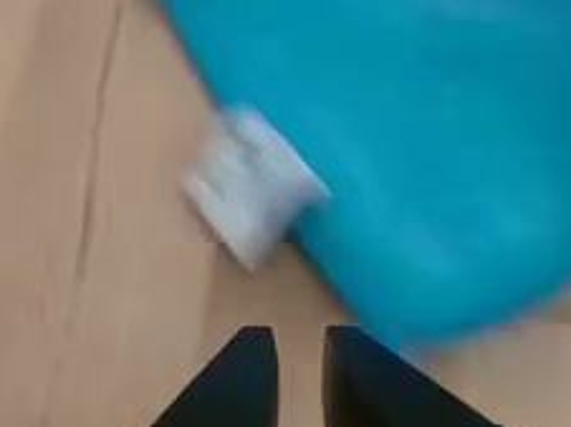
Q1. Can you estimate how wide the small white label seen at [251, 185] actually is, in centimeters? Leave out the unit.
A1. 2.5

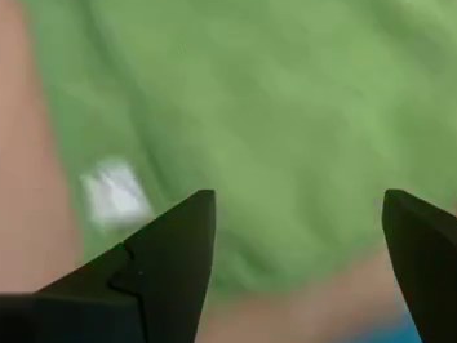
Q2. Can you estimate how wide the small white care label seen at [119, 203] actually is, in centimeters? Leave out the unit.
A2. 1.9

